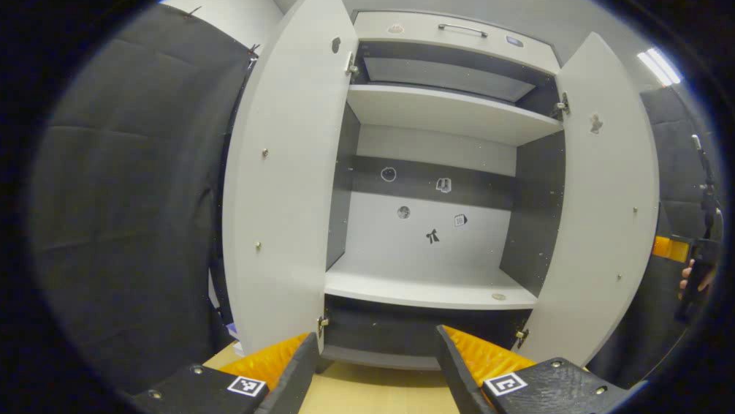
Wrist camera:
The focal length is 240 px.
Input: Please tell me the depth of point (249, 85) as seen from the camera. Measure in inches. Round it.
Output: 7 in.
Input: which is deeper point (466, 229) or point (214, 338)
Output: Point (214, 338).
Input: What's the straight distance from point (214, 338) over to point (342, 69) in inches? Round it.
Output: 51 in.
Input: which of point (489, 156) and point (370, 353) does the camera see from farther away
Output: Point (489, 156).
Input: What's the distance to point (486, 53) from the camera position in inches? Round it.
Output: 15 in.
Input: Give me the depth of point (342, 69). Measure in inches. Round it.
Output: 15 in.
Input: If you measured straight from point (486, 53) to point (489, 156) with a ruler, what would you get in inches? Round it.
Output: 14 in.
